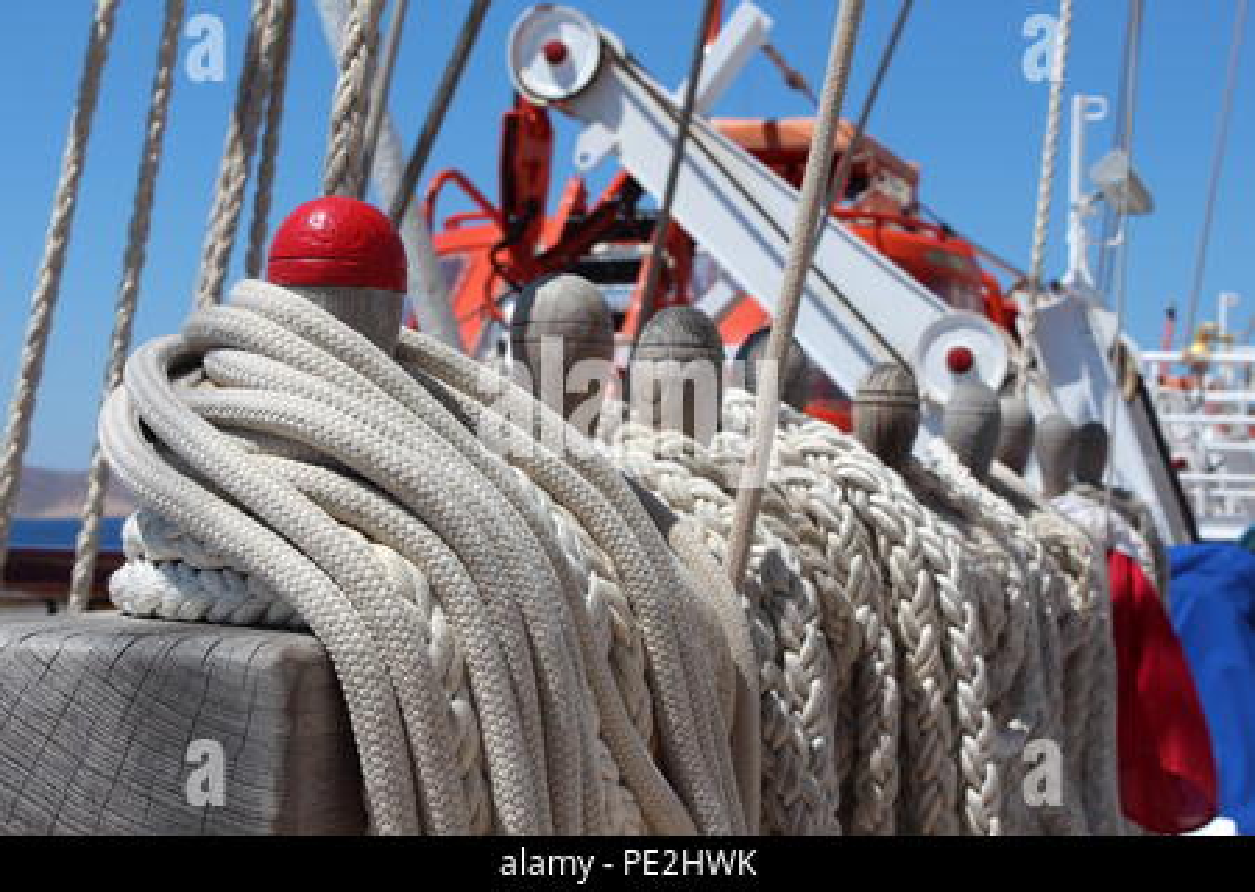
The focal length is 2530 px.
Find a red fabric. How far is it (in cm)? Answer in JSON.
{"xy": [1158, 712], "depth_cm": 360.0}
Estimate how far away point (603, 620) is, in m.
2.010
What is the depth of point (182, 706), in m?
1.829
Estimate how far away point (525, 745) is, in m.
1.895
